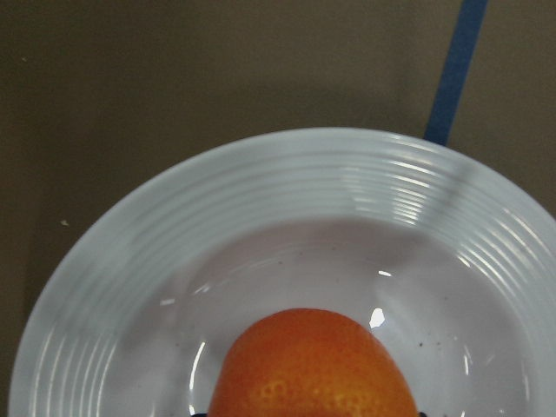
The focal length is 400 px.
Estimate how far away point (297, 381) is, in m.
0.11
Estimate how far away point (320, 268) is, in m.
0.16
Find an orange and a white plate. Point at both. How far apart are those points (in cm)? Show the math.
Orange: at (304, 362), depth ≈ 11.6 cm
White plate: at (388, 230), depth ≈ 13.9 cm
Gap across the image ≈ 4.8 cm
Depth gap = 13.9 - 11.6 = 2.3 cm
Straight-line distance = √(gap across the image² + depth gap²) = √(4.8² + 2.3²) = 5.3 cm
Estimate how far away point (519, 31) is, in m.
0.16
